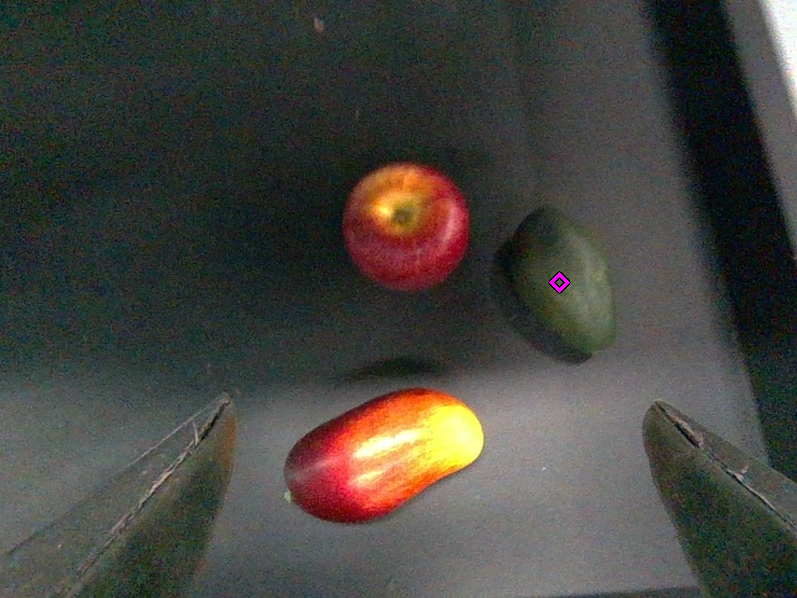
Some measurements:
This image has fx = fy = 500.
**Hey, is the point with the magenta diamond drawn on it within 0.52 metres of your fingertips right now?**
yes

